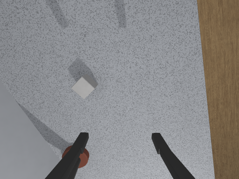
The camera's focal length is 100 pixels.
- Please report the distance between the lens and pixel (220, 94). Round it.
- Its depth is about 125 cm.
- In terms of distance to the camera, which is greater: pixel (62, 175) or the block at (84, 86)?
- The block at (84, 86) is further away.
- what is distance between the block at (84, 86) and pixel (220, 94)
Round it.
- Close to 167 cm.
- Which has more distance from the camera: pixel (220, 46) or pixel (61, 81)?
- Pixel (220, 46) is the more distant one.
- Is the gap between the camera and pixel (45, 106) smaller than 10 cm?
- nope
- What is the depth value of pixel (27, 161)? Round it.
- 52 cm, roughly.
- Report the point-to-point distance between pixel (27, 161) and pixel (200, 86). Round it.
- 83 cm or so.
